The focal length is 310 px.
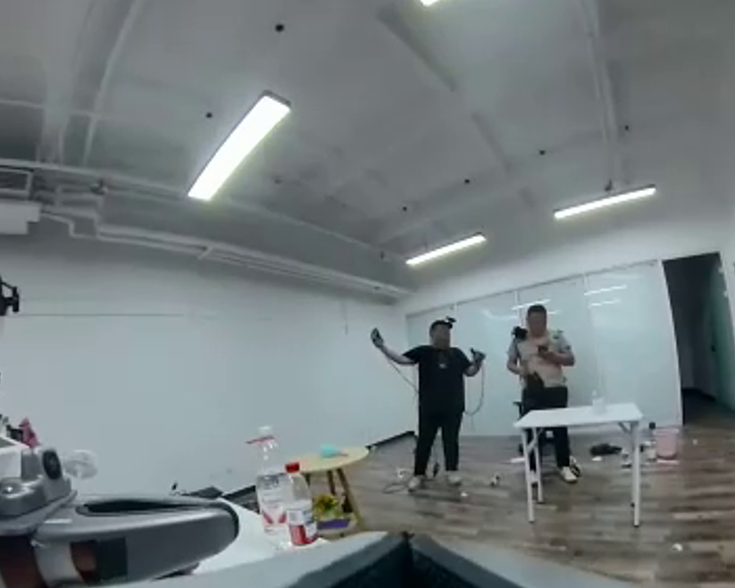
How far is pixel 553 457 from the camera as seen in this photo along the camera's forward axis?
272.1 centimetres

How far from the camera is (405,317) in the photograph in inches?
233.14

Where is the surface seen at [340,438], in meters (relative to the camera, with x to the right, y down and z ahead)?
(-0.431, 2.027, 4.187)

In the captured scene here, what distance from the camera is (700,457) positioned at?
1650 millimetres

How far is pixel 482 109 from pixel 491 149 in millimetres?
629

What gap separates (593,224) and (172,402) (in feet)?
18.923

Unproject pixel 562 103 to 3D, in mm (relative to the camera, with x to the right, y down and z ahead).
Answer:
(1869, -2075, 2822)

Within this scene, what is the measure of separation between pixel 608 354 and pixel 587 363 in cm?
31.6

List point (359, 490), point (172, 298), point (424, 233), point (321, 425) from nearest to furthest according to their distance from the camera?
1. point (359, 490)
2. point (172, 298)
3. point (321, 425)
4. point (424, 233)

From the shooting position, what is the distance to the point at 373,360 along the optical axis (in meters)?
5.155

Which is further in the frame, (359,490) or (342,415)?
(342,415)

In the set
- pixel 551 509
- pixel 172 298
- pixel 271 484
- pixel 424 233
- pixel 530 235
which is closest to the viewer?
pixel 271 484

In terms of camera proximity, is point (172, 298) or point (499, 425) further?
point (499, 425)

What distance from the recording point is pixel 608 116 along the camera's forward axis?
2.768 meters

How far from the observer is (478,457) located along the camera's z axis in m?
3.271

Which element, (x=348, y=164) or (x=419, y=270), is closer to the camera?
(x=348, y=164)

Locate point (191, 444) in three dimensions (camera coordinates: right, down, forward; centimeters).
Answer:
(-189.7, 145.8, 288.5)

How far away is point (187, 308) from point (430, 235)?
3.793 meters

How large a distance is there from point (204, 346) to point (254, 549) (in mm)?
3188

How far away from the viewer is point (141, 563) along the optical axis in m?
0.089

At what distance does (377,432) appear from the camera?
4704 millimetres

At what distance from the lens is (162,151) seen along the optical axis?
115.76 inches

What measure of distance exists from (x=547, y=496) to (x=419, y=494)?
1120mm
